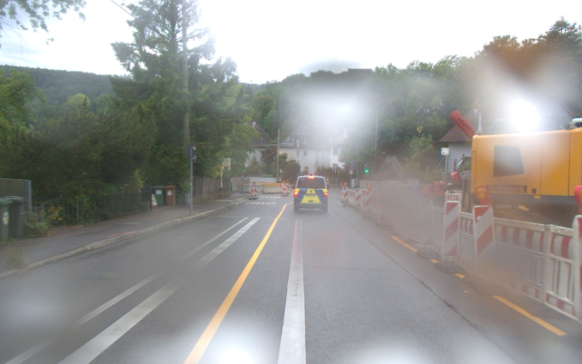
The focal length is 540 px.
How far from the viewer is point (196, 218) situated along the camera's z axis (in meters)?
23.4

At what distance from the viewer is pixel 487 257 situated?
852 centimetres

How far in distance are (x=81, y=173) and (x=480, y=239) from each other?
14.2 meters

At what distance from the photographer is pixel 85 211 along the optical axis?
17.8 meters

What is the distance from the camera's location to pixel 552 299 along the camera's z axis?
22.6 feet

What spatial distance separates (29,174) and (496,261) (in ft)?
49.0

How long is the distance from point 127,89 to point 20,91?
21.7 ft

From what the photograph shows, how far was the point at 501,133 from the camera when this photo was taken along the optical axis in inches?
472

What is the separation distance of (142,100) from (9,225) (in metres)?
19.1

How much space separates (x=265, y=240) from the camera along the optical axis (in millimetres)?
15263

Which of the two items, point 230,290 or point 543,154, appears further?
point 543,154

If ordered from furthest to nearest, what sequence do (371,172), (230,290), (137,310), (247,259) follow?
(371,172) → (247,259) → (230,290) → (137,310)

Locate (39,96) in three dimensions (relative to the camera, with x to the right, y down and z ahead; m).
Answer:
(-15.24, -4.96, 32.67)

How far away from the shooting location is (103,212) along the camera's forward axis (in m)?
19.9

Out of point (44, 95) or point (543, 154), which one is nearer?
point (543, 154)

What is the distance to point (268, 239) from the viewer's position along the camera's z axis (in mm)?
15391

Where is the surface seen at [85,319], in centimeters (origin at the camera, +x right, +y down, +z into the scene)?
(-233, 149, 613)

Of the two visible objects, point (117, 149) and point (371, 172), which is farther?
point (371, 172)

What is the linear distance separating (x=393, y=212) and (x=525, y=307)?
13205mm

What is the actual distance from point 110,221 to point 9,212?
6.01 metres

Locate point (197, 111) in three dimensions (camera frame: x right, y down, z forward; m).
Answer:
(-5.67, -4.05, 32.88)

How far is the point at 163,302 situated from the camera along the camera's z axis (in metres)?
7.00

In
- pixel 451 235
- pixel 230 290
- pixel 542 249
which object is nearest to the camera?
pixel 542 249
